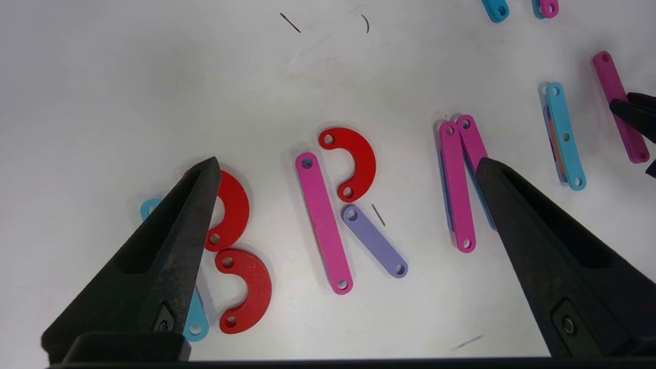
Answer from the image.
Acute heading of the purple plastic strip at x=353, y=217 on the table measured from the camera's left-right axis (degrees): 48°
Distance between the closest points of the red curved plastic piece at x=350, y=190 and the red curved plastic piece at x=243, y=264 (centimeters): 8.9 centimeters
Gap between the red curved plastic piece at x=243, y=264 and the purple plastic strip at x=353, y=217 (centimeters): 8.1 centimeters
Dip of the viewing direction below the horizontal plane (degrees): 76°
